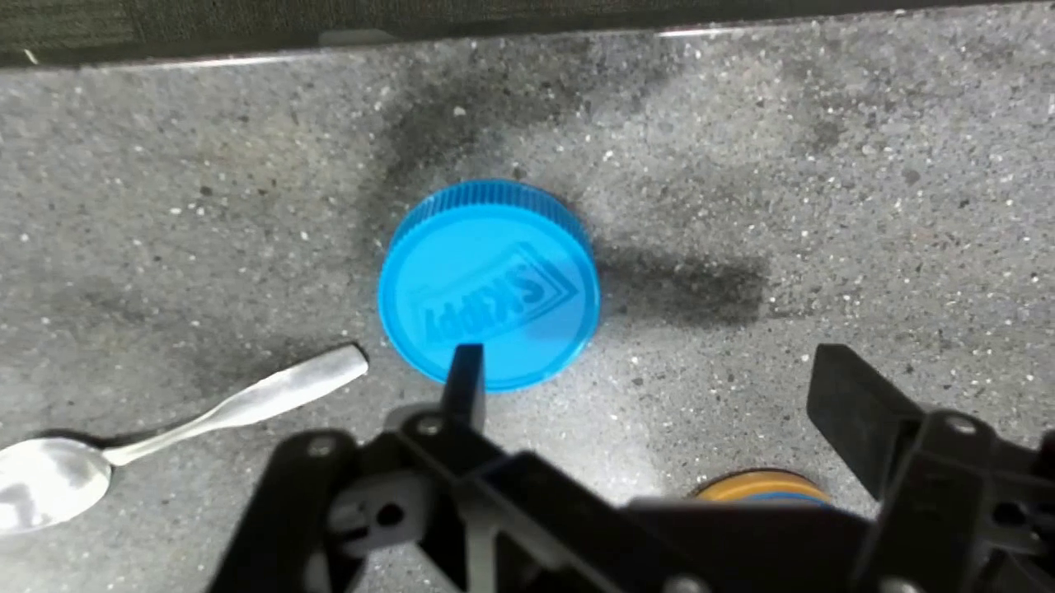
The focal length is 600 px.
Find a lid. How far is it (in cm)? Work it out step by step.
Pixel: (491, 288)
Edge pixels: (383, 262), (600, 309)
Span in pixels = sqrt((600 - 383)**2 + (309 - 262)**2) = 222 px
Actual span ~ 6.9 cm
Distance = focal length * actual span / span in pixels = 600 * 6.9 / 222 = 18.6 cm
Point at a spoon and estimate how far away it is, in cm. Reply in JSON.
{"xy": [247, 408], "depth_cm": 22.2}
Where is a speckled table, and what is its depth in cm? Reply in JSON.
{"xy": [891, 206], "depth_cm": 20.4}
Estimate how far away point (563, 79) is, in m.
0.180
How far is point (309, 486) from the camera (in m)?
0.097
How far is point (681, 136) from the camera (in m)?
0.189
